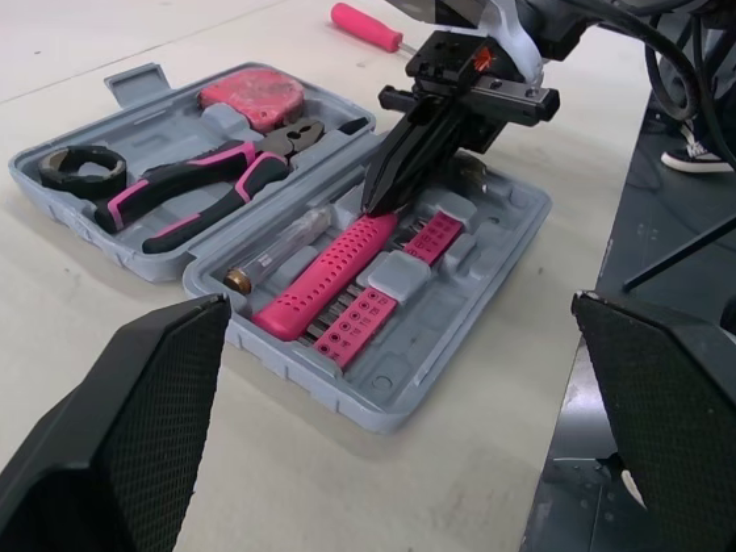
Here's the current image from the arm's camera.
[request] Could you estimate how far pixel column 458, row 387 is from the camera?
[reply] 22.3 centimetres.
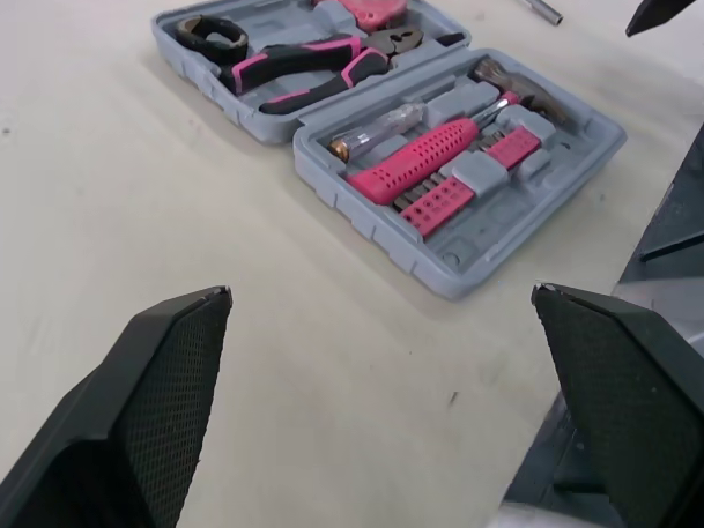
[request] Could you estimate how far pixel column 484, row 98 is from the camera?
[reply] 28.4 centimetres.
